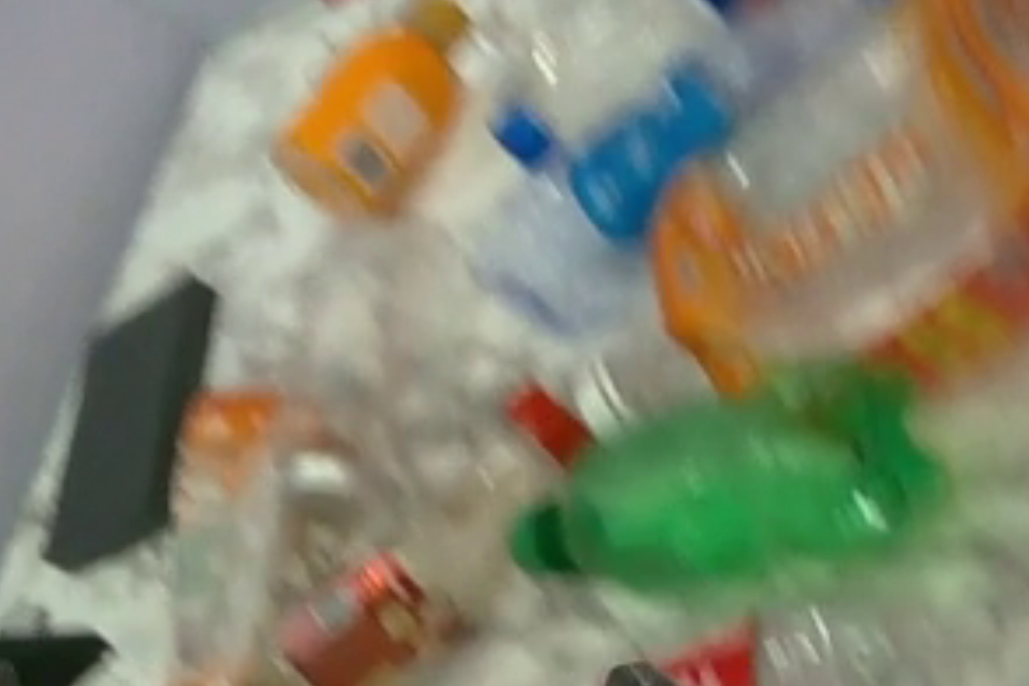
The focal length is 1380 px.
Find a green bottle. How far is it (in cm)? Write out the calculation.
Location: (719, 488)
Edges: (706, 399), (741, 574)
Size in the image = sqrt((741 - 706)**2 + (574 - 399)**2) = 178 px
True size ~ 5.5 cm
Depth = focal length * true size / size in the image = 1380 * 5.5 / 178 = 42.6 cm
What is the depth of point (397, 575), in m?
0.505
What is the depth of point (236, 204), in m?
0.846
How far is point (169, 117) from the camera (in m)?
1.010
